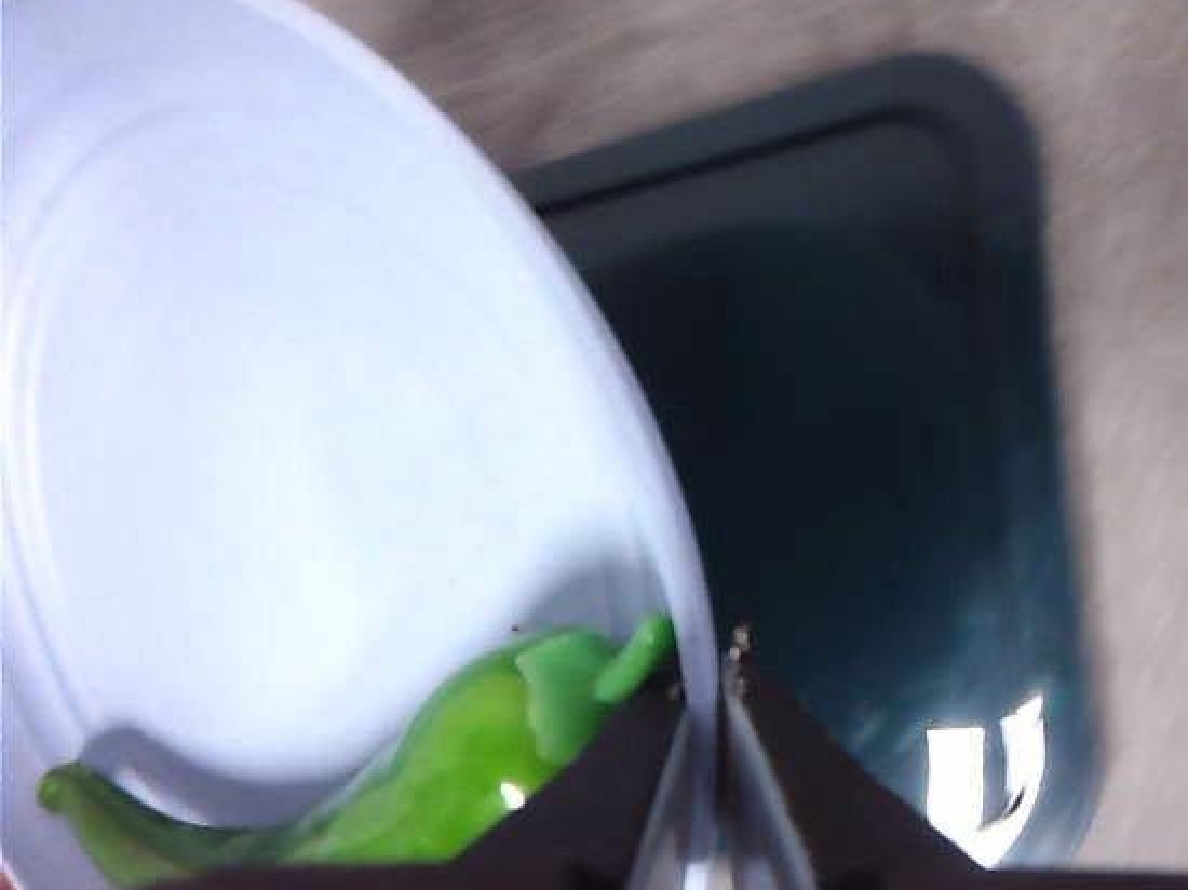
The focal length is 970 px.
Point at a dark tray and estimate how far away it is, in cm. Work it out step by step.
Pixel: (808, 260)
Edge pixels: (756, 99), (950, 724)
Size in pixels = √((950 - 756)² + (724 - 99)²) = 654 px
Real size ≈ 13.7 cm
Distance from the camera = focal length × real size / size in pixels = 970 × 13.7 / 654 = 20.3 cm
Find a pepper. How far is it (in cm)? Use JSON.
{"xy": [515, 713], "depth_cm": 13.7}
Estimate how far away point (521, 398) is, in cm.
14.3
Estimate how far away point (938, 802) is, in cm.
20.3
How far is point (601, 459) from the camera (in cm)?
13.9
